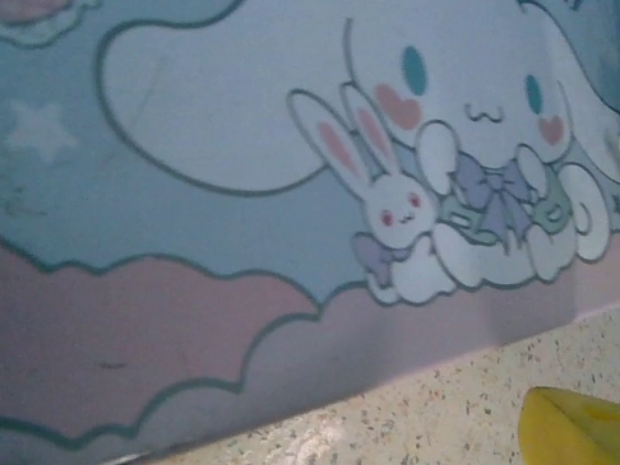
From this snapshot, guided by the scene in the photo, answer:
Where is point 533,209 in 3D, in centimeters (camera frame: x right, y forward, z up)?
(4.2, 9.2, 0.4)

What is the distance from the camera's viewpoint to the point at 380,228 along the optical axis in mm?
68

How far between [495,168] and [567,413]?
0.041m

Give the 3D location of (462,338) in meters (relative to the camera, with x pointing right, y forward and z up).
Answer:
(0.023, 0.075, -0.016)

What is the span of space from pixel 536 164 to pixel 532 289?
2.5 cm

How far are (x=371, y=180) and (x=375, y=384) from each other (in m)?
0.027

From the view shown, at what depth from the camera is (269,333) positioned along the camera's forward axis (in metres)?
0.056

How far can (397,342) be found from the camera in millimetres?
67

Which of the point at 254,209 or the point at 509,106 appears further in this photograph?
the point at 509,106

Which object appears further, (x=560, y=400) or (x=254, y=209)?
(x=560, y=400)

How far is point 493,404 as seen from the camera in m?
0.191

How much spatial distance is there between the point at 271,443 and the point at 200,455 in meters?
0.020

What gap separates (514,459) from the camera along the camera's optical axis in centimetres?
19.4

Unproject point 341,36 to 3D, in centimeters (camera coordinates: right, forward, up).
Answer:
(0.4, 6.9, 2.8)

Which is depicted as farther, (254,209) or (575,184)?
(575,184)

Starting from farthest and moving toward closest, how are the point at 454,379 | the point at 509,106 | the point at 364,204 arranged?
the point at 454,379, the point at 509,106, the point at 364,204

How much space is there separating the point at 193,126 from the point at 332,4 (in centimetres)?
3.0

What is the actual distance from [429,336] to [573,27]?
87mm

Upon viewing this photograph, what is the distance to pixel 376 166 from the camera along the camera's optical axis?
0.070 metres

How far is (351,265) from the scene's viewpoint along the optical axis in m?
0.064

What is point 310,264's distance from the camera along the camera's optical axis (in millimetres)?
60

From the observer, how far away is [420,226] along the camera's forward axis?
2.88 inches

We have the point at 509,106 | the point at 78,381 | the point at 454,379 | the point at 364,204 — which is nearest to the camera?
the point at 78,381
